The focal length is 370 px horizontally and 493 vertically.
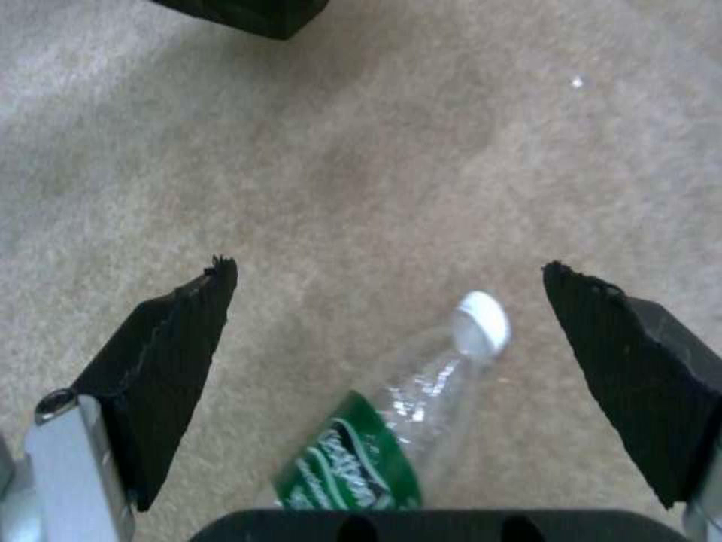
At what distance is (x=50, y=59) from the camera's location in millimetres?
362

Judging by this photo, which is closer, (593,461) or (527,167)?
(593,461)

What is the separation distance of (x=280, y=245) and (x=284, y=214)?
2.1 cm

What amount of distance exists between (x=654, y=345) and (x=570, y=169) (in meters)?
0.259

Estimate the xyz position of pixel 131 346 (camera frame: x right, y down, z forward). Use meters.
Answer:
(-0.049, 0.011, 0.077)

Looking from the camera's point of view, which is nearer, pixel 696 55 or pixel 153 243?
pixel 153 243

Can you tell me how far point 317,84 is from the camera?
344 millimetres

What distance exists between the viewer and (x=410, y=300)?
0.255 metres

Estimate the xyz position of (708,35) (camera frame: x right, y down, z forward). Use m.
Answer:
(0.348, -0.179, 0.364)

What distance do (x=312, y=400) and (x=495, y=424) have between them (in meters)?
0.113

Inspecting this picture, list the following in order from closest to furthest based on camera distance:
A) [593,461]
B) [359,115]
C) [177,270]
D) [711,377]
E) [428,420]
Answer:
[711,377]
[428,420]
[593,461]
[177,270]
[359,115]

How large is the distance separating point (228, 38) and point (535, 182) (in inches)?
12.41

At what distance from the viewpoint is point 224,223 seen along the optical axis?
0.283m

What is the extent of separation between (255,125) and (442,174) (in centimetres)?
16.7

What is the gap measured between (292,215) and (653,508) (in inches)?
10.52

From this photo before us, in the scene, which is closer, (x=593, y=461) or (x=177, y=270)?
(x=593, y=461)

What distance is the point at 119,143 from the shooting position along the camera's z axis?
1.041 feet

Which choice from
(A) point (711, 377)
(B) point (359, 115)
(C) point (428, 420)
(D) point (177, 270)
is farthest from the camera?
(B) point (359, 115)

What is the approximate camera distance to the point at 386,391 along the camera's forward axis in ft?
0.580

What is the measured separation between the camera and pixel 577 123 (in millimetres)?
321

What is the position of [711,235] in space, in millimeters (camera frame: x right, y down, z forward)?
(265, -22, 273)

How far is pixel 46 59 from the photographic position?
0.363 m

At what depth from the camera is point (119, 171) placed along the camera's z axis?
30.5cm
